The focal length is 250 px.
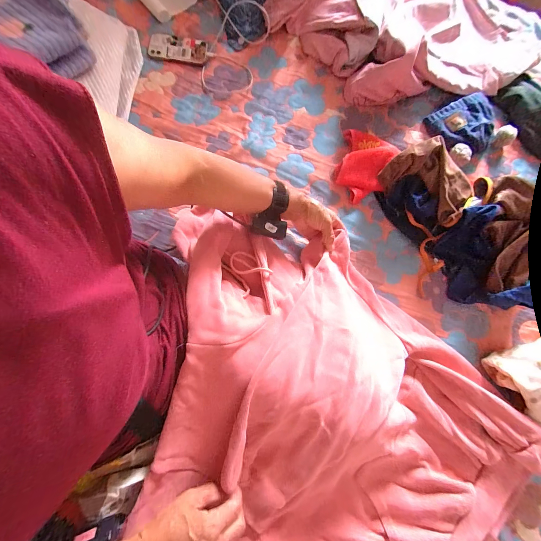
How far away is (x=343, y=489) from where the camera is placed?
449 millimetres

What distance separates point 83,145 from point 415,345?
0.565m

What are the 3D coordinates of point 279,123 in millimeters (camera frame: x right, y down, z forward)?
(24, -378, 637)

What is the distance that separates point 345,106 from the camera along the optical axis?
0.655 meters

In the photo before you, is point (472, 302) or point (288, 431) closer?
point (288, 431)

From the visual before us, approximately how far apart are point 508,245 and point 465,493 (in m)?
0.481

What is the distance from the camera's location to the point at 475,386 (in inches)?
18.75

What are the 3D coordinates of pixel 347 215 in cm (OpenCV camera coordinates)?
(18.2, -13.0, 58.4)

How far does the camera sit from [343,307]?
0.446 m

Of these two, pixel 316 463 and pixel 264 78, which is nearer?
pixel 316 463

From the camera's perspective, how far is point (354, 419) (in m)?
0.377

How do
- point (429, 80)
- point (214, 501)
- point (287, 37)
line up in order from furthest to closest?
point (287, 37), point (429, 80), point (214, 501)

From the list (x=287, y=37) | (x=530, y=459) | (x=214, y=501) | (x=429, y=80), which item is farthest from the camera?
(x=287, y=37)

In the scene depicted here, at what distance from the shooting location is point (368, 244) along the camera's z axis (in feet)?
1.887

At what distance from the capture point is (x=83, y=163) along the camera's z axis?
0.151 m

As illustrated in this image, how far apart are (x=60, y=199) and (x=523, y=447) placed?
74.7cm

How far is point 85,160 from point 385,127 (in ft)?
2.291

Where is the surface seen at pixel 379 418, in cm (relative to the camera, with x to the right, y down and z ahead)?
(16.9, 22.8, 38.3)

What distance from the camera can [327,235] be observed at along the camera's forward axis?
1.621ft

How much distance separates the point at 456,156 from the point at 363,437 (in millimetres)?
652

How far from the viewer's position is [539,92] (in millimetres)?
624

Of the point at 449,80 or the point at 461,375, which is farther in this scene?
the point at 449,80

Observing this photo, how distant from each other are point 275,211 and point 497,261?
472mm
